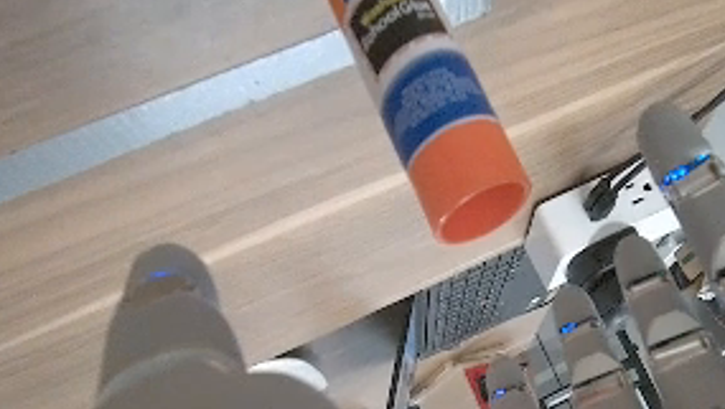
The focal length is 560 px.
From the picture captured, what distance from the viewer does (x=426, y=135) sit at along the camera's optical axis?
0.139 metres

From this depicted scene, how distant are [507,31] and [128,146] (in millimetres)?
159

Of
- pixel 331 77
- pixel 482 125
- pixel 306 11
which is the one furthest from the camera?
pixel 331 77

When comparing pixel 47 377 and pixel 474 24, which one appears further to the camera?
pixel 47 377

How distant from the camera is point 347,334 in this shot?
62.5cm

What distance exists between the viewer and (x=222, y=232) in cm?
30.3

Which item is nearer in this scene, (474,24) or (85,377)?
(474,24)

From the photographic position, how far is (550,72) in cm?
29.1

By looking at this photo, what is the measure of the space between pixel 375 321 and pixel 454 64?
0.501 m

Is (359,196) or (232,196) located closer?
(232,196)

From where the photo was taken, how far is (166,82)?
220 mm

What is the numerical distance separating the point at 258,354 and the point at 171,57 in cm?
27.8

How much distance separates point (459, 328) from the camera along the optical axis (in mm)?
755

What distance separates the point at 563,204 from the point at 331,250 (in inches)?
6.97

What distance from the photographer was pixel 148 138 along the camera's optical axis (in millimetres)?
238

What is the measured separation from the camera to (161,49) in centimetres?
20.9

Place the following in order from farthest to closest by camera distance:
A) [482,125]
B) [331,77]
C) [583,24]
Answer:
[583,24] → [331,77] → [482,125]

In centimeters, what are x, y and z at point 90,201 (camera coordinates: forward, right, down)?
(25.4, -10.4, 0.2)

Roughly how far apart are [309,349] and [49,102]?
44.3 centimetres

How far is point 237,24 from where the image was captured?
8.32 inches

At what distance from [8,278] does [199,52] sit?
0.135 meters

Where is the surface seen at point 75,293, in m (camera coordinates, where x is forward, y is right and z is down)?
(0.299, -0.132, 0.042)

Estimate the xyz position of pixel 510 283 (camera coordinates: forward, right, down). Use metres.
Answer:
(0.676, 0.185, 0.090)
